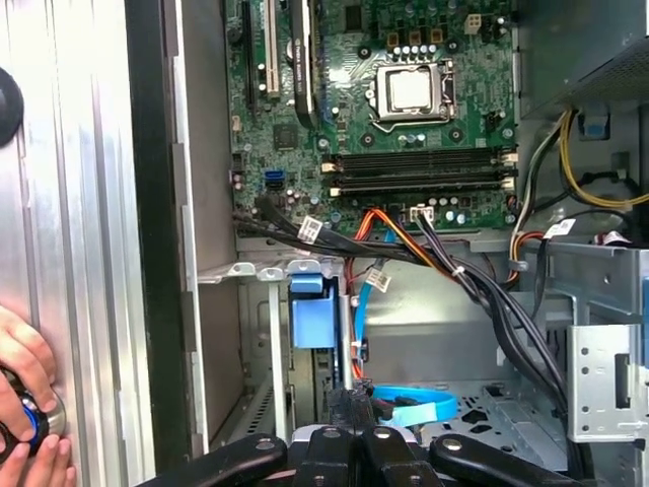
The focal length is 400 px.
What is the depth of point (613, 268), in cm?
22.1
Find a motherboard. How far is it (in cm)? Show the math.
Location: (368, 103)
Opposite edges: (230, 118), (513, 111)
Apparent size = √((513 − 230)² + (118 − 111)²) = 283 px
Real size ≈ 24.4 cm
Depth = focal length × real size ÷ apparent size = 400 × 24.4 ÷ 283 = 34.5 cm
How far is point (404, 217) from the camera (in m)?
0.340
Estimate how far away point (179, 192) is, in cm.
20.5
